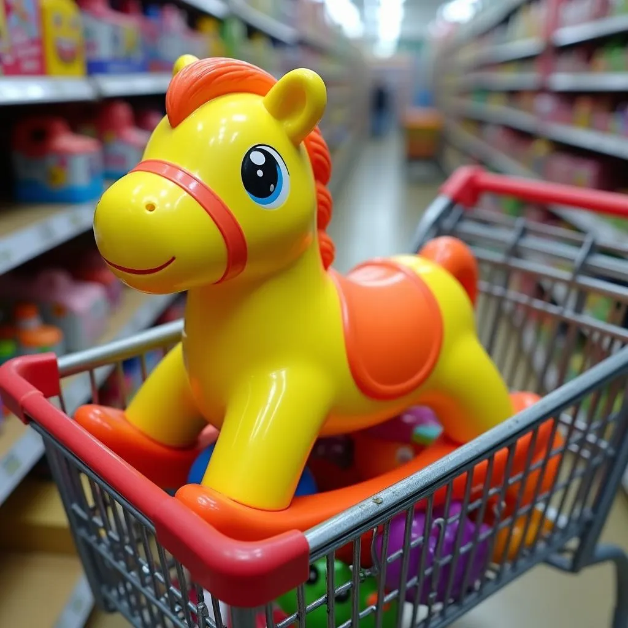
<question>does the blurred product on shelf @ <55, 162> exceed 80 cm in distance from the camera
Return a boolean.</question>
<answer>True</answer>
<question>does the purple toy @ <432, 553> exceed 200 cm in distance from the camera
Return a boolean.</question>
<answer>False</answer>
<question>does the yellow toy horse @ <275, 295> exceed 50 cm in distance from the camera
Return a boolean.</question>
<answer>True</answer>
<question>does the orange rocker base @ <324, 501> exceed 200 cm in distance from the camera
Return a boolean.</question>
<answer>False</answer>
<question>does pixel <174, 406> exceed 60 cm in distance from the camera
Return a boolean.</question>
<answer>True</answer>
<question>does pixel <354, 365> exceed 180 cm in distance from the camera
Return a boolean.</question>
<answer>False</answer>
